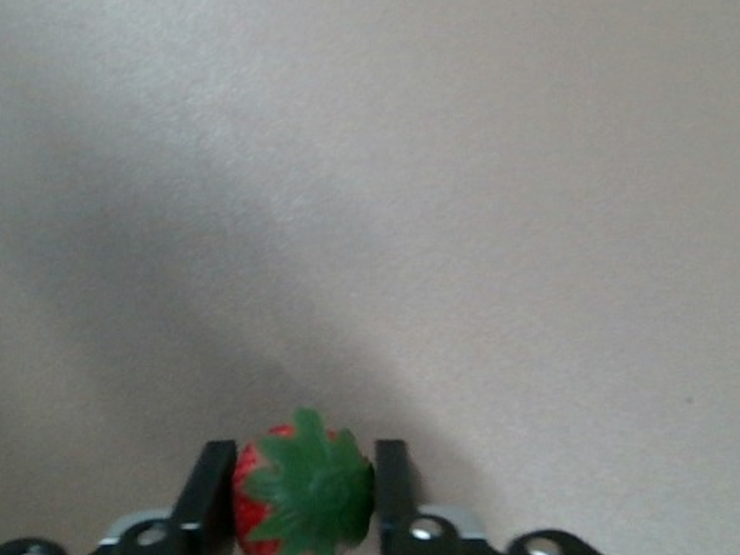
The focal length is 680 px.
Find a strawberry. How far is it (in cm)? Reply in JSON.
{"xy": [302, 475], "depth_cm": 14.1}
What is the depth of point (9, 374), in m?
0.174
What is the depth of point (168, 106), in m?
0.191
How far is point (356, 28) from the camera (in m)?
0.195
